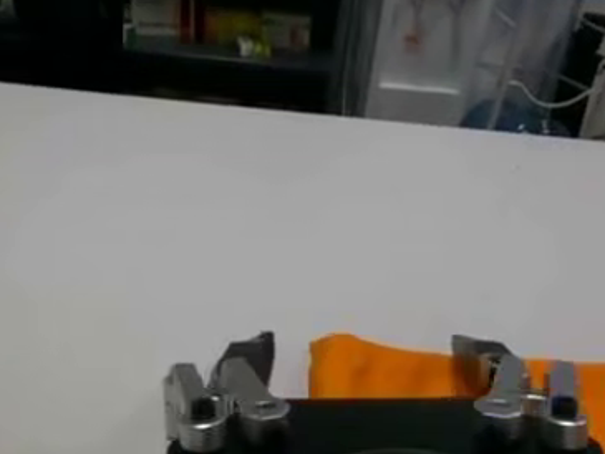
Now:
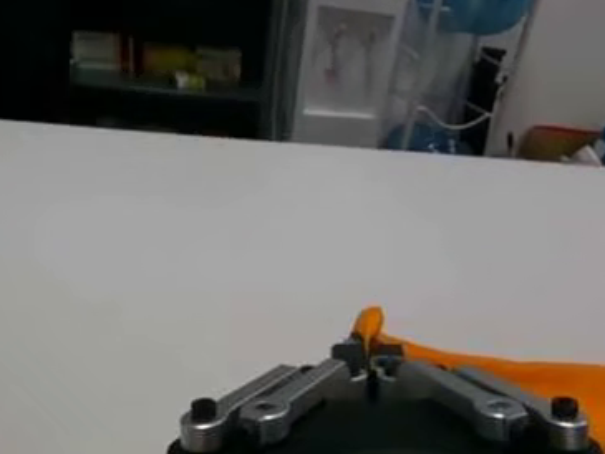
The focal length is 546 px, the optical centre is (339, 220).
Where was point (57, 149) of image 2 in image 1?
[68, 123]
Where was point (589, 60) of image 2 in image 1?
out of view
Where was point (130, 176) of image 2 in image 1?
[168, 166]
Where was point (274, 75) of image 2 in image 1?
[347, 43]
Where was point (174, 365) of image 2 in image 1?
out of view
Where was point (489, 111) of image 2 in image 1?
[589, 88]
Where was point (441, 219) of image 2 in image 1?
out of view
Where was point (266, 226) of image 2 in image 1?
[377, 254]
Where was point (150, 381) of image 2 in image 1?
out of view
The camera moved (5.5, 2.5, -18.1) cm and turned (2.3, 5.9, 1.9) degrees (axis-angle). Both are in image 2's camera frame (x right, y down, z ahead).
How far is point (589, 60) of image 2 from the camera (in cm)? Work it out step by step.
Same point in image 1: out of view, so can't triangulate
Estimated depth ≈ 226.1 cm
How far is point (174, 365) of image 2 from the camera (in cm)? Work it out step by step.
Same point in image 1: out of view, so can't triangulate
Estimated depth ≈ 32.1 cm
